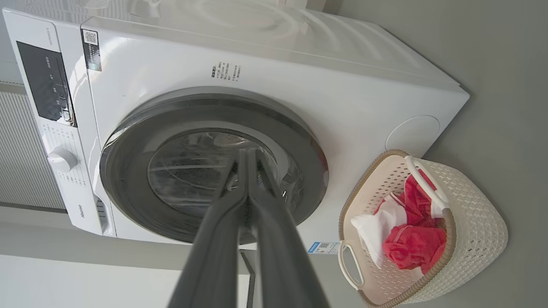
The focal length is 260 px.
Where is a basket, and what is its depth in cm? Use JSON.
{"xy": [391, 287], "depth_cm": 53.8}
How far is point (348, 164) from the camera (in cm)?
55.7
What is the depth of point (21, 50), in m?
0.428
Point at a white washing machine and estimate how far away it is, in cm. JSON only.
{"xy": [180, 73], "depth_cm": 44.7}
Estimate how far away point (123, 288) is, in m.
1.701
